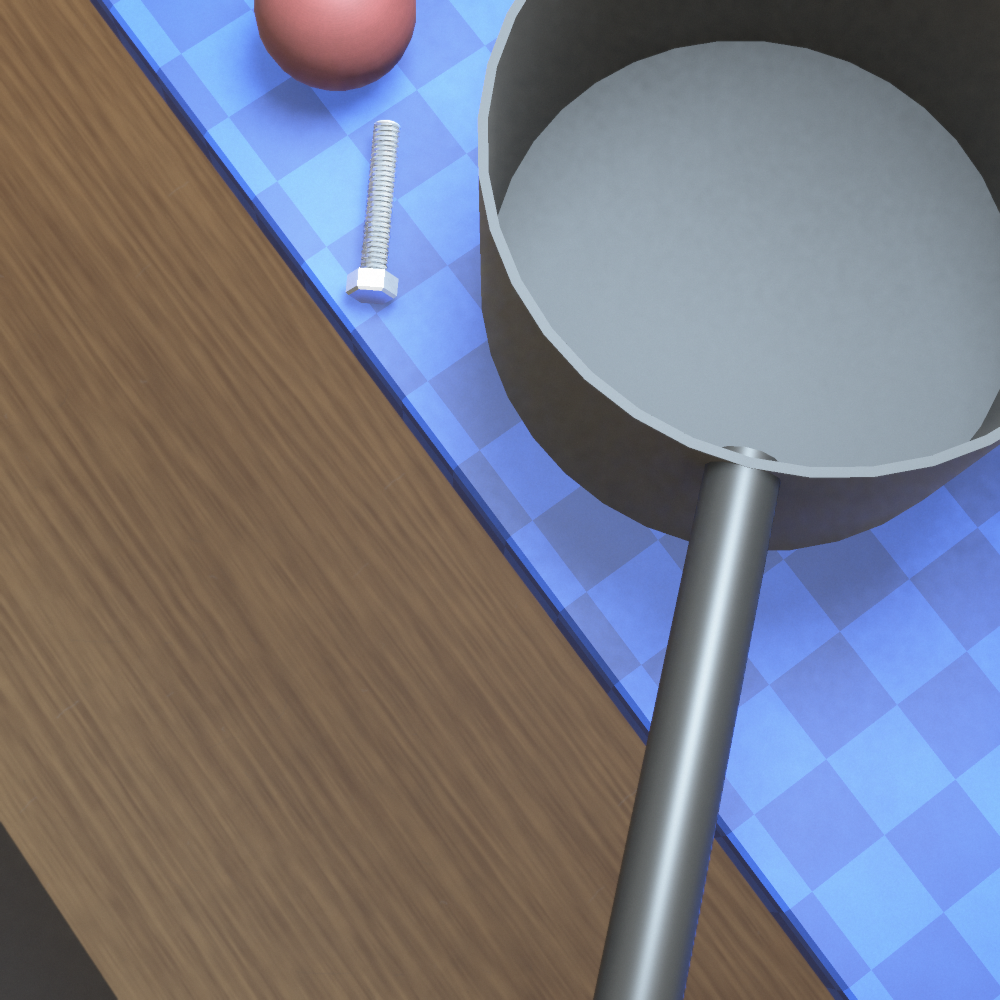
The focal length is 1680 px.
- How far is the spot at pixel x=711, y=219 from me, looking through this camera?
A: 0.286 meters
B: 0.602 meters
- B: 0.602 meters
- Along the viewing direction, how far away is the bolt seen at x=378, y=220?
A: 0.334 meters
B: 1.043 meters
C: 0.590 meters
D: 1.843 meters
- C: 0.590 meters
- what is the distance from camera to the spot at pixel x=525, y=883 minus the distance to the spot at pixel x=328, y=121
A: 0.172 meters
B: 0.341 meters
C: 0.679 meters
- C: 0.679 meters
